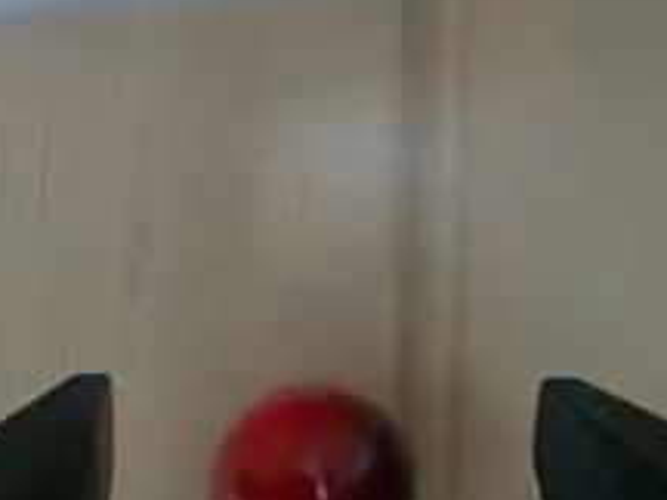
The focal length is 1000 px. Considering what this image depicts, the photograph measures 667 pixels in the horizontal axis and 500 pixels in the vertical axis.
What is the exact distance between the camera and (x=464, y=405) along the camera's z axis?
0.427ft

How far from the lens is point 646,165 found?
0.435ft

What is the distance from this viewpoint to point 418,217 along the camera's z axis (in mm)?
128

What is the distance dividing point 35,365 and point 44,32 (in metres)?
0.041

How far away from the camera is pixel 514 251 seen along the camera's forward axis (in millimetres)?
130

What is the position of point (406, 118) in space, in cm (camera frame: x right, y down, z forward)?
(0.9, -1.7, 12.8)

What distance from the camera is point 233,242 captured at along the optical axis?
0.125 meters

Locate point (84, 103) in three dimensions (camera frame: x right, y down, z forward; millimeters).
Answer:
(-31, -18, 121)

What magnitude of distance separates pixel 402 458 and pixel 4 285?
5.4 centimetres

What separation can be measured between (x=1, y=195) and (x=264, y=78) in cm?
3.6

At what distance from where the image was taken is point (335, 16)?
0.413ft

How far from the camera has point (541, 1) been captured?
0.130 meters

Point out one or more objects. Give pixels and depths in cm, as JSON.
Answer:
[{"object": "red cherry", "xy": [310, 489], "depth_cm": 11.9}]

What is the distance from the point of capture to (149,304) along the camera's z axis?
0.123 m

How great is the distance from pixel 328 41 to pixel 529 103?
2.7cm
